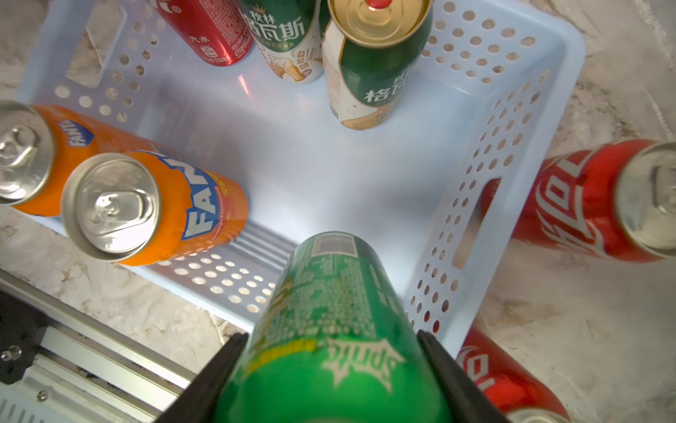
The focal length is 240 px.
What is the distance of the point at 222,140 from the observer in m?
0.241

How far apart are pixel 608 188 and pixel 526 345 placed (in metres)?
0.176

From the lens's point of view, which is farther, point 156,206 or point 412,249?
point 412,249

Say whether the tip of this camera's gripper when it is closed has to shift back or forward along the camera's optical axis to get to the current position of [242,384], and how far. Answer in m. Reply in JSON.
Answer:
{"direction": "back", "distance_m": 0.041}

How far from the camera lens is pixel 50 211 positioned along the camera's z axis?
14.2 cm

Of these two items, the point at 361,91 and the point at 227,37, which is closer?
the point at 361,91

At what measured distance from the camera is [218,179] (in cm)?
19.2

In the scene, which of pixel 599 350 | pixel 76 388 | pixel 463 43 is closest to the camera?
pixel 463 43

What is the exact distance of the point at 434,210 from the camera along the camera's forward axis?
0.231 m

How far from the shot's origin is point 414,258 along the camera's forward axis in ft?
0.759

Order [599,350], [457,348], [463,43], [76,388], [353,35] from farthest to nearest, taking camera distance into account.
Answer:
[76,388]
[599,350]
[463,43]
[457,348]
[353,35]

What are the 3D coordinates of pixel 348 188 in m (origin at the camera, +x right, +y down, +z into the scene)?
(0.016, -0.020, 0.235)

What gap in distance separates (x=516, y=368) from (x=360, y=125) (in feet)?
0.644

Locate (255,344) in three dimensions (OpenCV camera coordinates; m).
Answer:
(-0.021, 0.034, 0.063)

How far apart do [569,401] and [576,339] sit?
0.057m

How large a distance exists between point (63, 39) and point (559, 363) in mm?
484

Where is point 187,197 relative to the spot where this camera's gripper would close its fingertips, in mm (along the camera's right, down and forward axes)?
(-88, -57, 47)

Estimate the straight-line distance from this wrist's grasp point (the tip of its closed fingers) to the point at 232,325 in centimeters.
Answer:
19.0

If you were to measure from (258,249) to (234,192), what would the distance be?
0.062 meters

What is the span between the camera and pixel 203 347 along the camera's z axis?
244 millimetres

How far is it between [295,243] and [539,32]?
238mm

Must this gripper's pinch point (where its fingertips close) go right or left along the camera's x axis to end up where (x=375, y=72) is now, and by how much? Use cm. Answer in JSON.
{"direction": "right", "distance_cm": 2.3}

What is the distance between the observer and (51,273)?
0.824 feet

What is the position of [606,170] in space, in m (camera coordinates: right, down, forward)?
(0.145, -0.020, 0.126)

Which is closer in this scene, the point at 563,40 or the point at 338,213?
the point at 563,40

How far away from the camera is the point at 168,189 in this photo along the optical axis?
132 millimetres

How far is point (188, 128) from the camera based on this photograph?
9.53 inches
